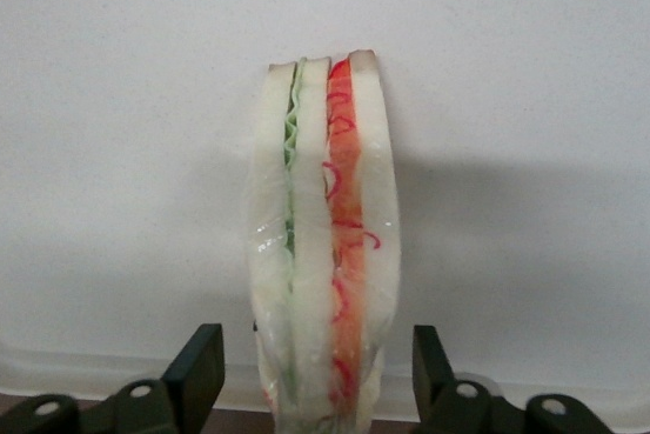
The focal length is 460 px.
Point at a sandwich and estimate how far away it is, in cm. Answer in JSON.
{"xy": [322, 249], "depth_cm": 14.7}
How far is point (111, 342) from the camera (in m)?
0.232
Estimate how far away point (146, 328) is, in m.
0.230
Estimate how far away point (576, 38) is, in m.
0.192
